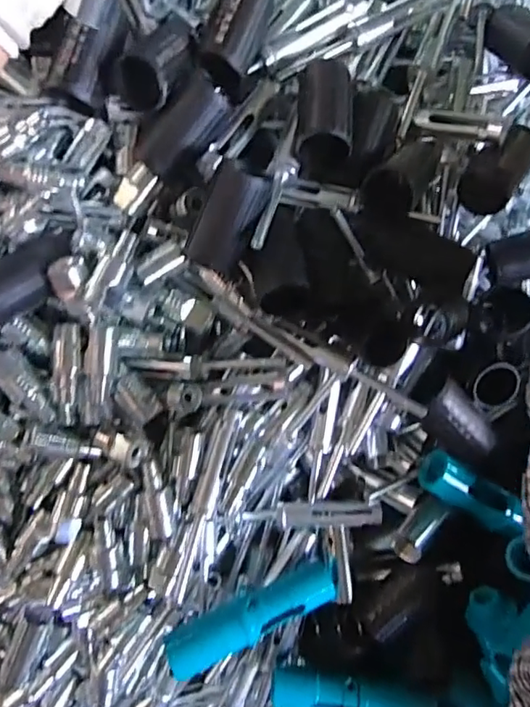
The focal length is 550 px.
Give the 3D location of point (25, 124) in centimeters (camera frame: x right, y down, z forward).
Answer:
(-14.9, -14.2, 34.0)

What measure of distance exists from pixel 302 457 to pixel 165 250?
7.49 inches

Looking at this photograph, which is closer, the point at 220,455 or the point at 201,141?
the point at 201,141

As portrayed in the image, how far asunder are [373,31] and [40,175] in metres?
0.234

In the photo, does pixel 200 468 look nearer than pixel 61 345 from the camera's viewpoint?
No

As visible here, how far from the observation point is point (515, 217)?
1.434ft

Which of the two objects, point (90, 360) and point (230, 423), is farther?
point (230, 423)

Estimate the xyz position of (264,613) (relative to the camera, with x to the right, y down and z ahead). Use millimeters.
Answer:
(0, 176, 372)

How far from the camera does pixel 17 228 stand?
0.339m

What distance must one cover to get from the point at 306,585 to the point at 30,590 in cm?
20.7

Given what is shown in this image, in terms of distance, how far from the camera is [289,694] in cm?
39.5

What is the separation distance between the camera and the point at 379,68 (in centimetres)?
37.9

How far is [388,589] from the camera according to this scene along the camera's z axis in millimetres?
391

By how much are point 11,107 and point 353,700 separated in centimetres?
46.9

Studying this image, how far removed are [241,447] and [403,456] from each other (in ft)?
0.417

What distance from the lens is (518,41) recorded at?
0.378m

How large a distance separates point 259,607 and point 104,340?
20.7cm

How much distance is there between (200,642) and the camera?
0.364 meters

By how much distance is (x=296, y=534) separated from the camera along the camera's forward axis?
415 mm

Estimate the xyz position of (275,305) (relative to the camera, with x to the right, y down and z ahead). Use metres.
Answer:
(0.006, -0.028, 0.325)

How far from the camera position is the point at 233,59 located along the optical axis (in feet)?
1.100
